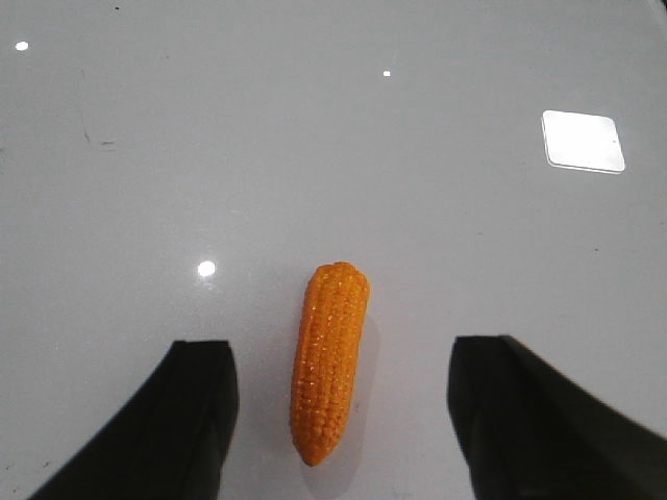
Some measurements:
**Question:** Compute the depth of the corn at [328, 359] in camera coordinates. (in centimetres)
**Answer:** 33.2 cm.

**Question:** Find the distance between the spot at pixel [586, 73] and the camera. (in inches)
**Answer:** 22.9 in.

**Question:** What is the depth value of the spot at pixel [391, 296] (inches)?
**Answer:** 16.0 in.

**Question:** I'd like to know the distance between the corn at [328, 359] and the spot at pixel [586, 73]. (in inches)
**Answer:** 18.3 in.

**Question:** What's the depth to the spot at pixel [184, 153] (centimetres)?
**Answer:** 48.2 cm.

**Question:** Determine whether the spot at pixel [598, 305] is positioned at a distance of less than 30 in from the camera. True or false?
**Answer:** True.

